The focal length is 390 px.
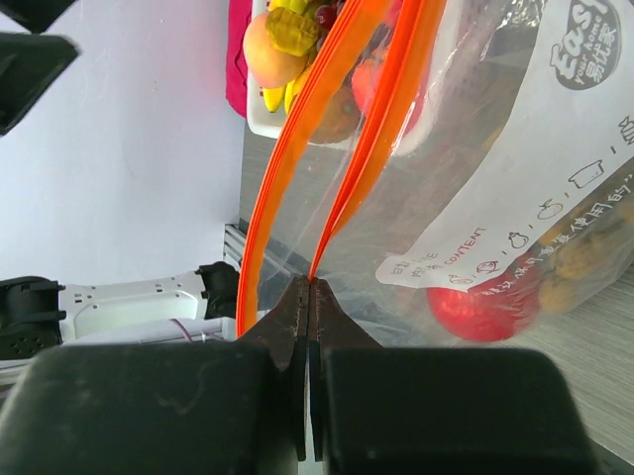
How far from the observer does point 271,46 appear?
15.81 inches

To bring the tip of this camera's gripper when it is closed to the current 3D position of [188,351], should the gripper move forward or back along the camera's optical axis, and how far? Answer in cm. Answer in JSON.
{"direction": "back", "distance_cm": 11.4}

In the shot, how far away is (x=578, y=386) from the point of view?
11.42 inches

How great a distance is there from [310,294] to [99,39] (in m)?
0.816

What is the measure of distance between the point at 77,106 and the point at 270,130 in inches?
18.38

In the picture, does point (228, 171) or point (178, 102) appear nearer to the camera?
point (178, 102)

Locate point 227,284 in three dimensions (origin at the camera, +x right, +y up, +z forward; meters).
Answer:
(-0.146, -0.076, 0.623)

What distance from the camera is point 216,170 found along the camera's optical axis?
90.0 centimetres

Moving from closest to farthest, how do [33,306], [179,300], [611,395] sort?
[611,395] < [33,306] < [179,300]

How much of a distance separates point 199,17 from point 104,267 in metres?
0.567

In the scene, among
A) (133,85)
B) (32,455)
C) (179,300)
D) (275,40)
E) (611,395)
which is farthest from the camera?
(133,85)

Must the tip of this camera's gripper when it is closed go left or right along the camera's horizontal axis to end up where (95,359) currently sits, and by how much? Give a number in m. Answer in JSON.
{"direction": "left", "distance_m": 0.017}

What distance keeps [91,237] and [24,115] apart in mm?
615

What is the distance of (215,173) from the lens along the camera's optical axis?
2.952ft

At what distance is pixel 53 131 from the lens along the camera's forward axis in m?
0.724

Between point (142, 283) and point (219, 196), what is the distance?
0.383 meters

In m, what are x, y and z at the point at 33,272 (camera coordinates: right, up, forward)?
(-0.580, -0.072, 0.780)

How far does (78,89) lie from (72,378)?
86.2 centimetres

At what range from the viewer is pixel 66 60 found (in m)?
0.254

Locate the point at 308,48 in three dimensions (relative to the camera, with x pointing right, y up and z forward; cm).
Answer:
(-1.0, 19.2, 39.3)

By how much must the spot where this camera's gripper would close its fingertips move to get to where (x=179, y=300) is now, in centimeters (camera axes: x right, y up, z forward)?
(-20.5, -7.7, 43.1)

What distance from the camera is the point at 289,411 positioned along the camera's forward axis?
0.198ft

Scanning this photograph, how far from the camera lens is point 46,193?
2.456 feet

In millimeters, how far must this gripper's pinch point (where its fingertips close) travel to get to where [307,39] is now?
323

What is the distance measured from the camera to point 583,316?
28.5cm

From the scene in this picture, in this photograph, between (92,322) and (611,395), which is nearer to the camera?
(611,395)

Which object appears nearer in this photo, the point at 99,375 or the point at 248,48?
the point at 99,375
